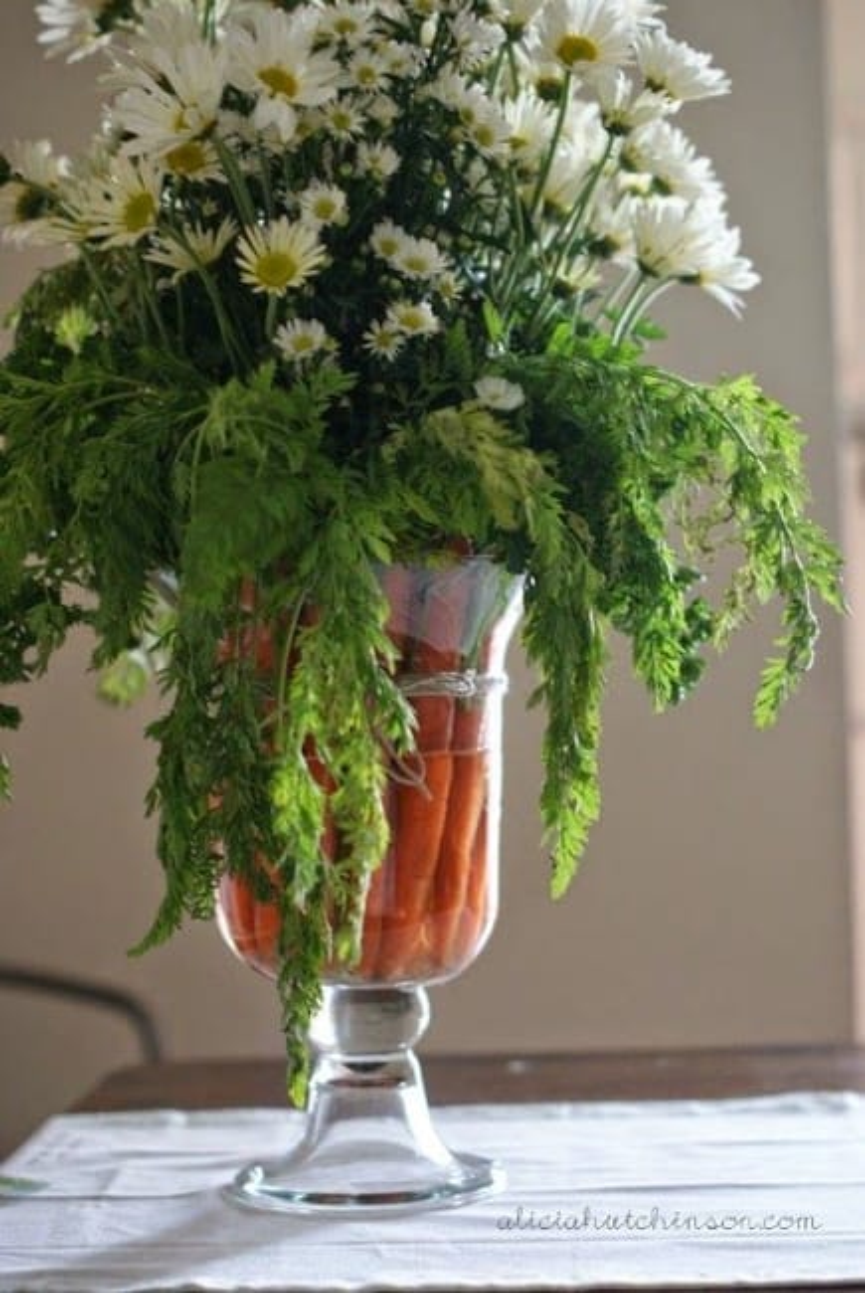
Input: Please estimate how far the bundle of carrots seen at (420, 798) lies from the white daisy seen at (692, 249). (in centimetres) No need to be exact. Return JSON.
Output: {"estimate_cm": 26}
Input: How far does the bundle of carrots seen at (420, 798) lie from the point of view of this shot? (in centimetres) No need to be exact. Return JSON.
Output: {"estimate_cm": 120}
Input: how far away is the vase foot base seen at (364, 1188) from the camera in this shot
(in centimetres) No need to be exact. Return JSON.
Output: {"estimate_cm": 121}
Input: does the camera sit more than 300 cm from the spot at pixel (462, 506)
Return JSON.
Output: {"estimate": false}
